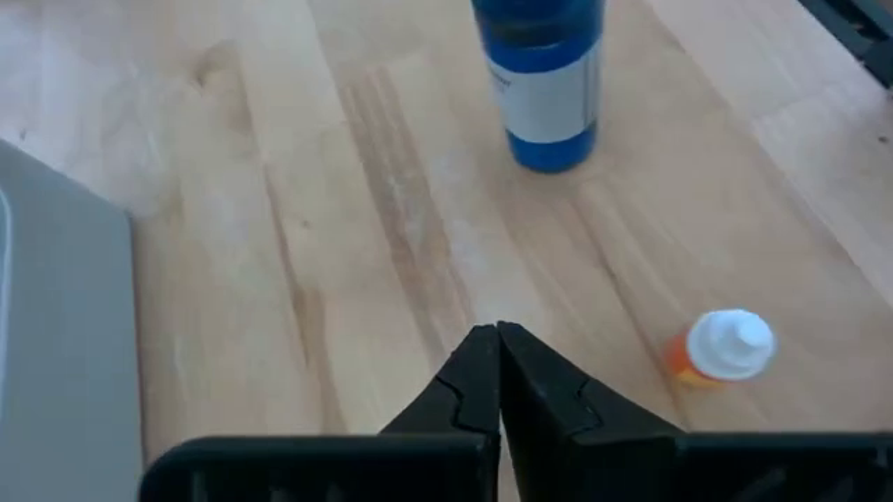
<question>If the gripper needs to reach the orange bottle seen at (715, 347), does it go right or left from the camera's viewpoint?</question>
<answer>right</answer>
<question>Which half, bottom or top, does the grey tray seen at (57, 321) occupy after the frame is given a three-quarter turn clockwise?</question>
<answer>bottom</answer>
